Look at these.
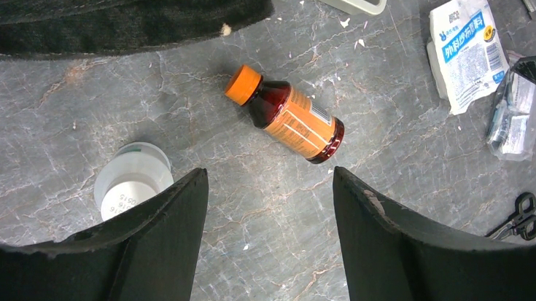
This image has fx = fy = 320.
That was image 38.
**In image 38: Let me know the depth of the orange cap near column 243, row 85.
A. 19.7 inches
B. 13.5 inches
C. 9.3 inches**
C

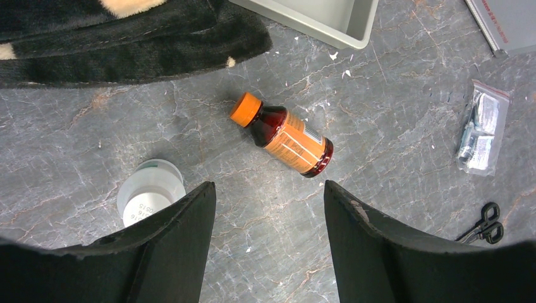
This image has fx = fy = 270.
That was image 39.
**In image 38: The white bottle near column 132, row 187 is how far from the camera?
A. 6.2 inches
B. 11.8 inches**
A

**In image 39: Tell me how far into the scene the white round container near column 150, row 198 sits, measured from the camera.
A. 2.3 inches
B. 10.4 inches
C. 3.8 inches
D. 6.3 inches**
D

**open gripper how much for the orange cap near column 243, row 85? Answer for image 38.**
0.8 inches

